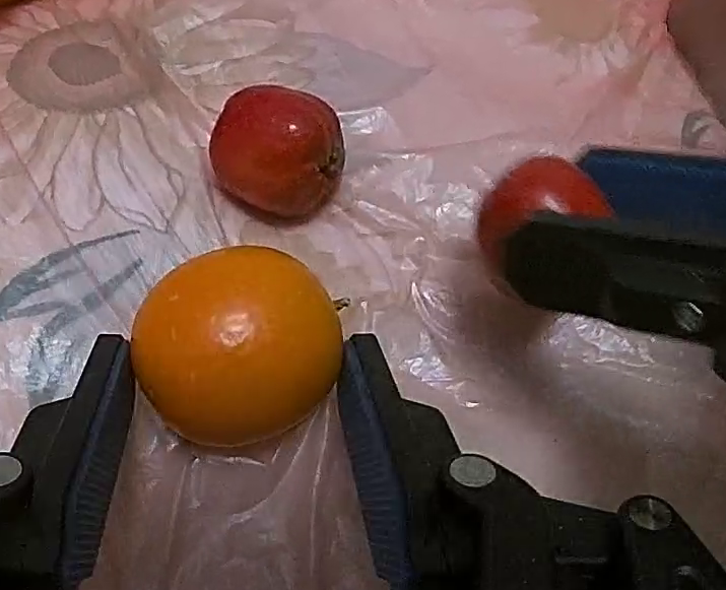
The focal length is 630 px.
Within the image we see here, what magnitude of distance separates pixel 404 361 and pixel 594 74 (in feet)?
0.469

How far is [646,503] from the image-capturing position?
0.080 metres

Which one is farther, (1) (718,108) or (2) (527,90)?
(1) (718,108)

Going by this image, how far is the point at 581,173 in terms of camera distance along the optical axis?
0.417 feet

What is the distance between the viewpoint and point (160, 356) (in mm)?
107

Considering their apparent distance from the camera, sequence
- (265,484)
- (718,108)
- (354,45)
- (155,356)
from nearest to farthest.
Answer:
(155,356) → (265,484) → (354,45) → (718,108)

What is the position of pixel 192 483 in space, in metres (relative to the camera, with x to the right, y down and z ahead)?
(-0.035, 0.041, 0.126)

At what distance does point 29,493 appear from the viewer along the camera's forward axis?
7.3cm

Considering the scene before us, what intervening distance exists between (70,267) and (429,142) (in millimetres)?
108

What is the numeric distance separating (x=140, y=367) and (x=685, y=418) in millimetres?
137

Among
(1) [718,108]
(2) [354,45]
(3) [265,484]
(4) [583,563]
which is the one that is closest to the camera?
(4) [583,563]

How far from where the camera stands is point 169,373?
4.19 inches

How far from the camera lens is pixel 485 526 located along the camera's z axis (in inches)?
2.99

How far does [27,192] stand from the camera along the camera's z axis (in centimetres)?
14.8

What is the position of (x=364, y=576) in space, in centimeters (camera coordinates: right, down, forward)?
(0.3, 6.0, 12.4)

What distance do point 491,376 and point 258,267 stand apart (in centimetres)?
6.7

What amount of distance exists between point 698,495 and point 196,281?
0.136m

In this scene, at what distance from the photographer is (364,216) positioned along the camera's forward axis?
166 millimetres

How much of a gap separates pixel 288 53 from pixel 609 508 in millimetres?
165

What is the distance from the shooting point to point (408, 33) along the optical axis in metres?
0.206

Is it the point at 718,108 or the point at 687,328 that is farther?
the point at 718,108

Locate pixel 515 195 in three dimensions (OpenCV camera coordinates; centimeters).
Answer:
(3.1, -1.9, 12.3)
